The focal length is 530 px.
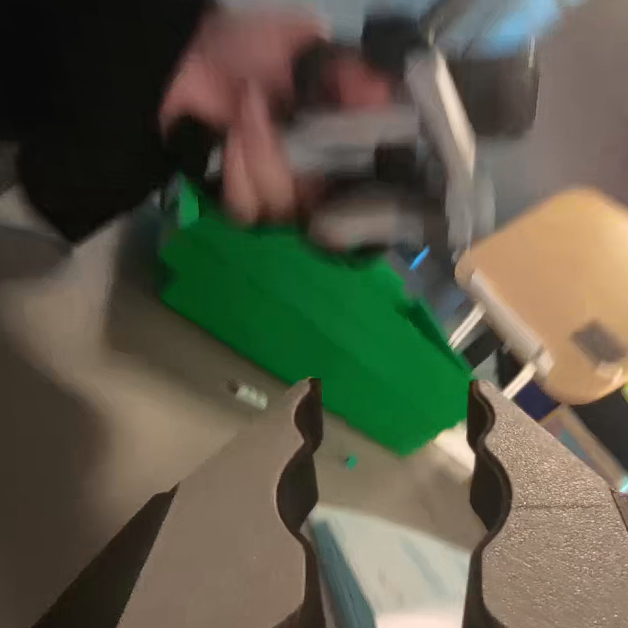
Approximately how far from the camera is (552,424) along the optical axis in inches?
20.97

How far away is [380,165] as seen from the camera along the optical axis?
0.274 m

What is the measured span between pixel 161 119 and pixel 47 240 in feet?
0.344

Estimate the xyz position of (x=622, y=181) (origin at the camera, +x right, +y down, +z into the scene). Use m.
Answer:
(0.949, -0.389, 1.588)

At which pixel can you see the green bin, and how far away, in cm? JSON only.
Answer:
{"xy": [312, 333], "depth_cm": 40.3}

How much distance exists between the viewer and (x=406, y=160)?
0.263 m

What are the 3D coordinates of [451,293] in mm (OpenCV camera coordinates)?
(842, -100, 3103)

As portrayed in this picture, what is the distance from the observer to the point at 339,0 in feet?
9.014

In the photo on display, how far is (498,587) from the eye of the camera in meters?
0.066

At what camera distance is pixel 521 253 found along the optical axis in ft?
2.540

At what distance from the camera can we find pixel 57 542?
18.4 centimetres

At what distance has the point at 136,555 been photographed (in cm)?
8.1
